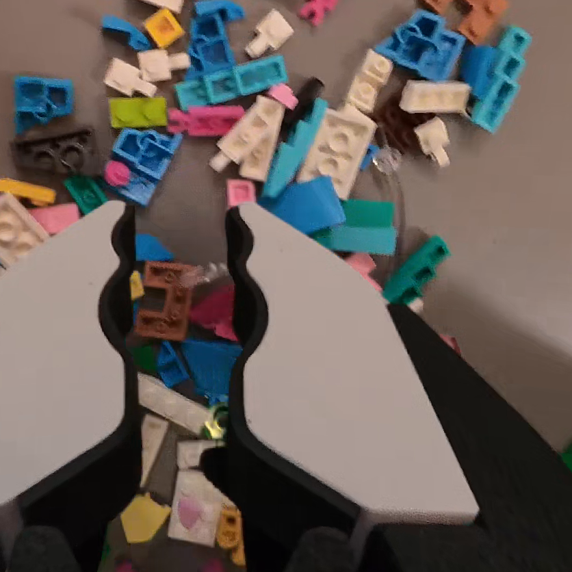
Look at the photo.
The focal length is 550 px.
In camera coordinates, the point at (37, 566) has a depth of 2.2 inches.
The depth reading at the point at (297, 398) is 3.1 inches.
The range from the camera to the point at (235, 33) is 6.2 inches.
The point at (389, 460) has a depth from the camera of 2.9 inches.
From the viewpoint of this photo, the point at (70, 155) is 5.9 inches away.
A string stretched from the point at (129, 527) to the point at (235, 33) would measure 6.4 inches.
